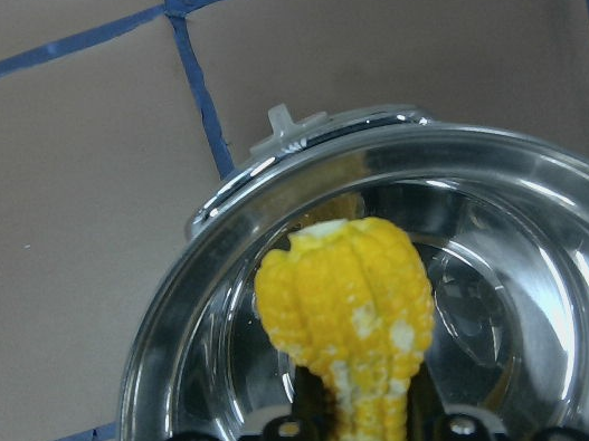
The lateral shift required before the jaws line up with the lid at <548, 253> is 4.0 inches right.
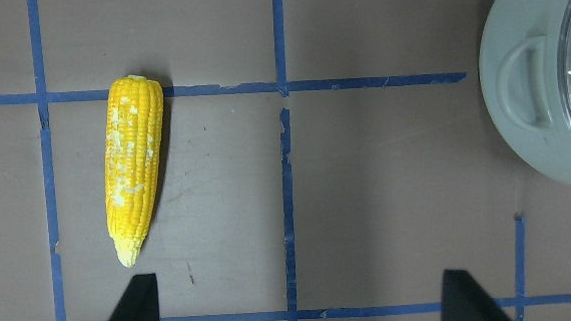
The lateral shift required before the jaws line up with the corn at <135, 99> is 4.9 inches left.
